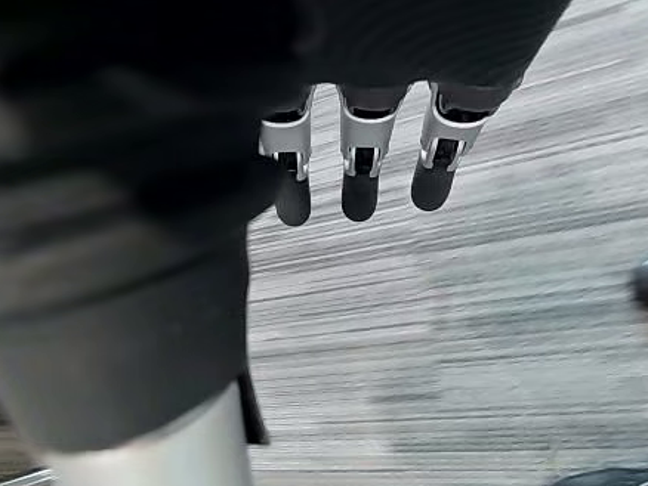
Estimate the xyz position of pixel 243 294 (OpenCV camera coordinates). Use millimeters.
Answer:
(-13, 8, 72)

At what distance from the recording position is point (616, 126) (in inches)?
20.32

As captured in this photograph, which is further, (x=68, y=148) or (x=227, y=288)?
(x=227, y=288)

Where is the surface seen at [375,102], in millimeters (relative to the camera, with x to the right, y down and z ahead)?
(13, -36, 114)

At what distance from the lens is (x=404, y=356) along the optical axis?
1.929 feet

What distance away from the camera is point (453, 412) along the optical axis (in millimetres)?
555

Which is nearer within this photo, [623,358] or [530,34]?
[530,34]

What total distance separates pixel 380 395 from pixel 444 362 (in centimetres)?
9.8

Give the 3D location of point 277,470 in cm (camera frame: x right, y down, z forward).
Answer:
(-6.8, 33.2, 65.1)

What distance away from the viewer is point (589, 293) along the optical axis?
1.668ft

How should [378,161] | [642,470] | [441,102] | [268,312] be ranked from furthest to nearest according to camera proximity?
[268,312] → [642,470] → [378,161] → [441,102]

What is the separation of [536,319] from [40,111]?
0.569 meters

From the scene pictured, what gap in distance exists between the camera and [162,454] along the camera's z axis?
64mm

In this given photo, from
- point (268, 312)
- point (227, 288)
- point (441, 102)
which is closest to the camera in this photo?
point (227, 288)

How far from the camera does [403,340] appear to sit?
1.939 ft

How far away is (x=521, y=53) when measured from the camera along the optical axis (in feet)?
0.240

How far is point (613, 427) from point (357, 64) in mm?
575

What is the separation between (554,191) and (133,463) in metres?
0.570

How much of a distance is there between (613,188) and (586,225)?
5.1cm

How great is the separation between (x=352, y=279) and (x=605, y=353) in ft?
1.039

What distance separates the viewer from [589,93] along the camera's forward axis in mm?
532

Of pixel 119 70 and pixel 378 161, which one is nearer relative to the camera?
pixel 119 70

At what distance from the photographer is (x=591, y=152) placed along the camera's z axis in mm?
524
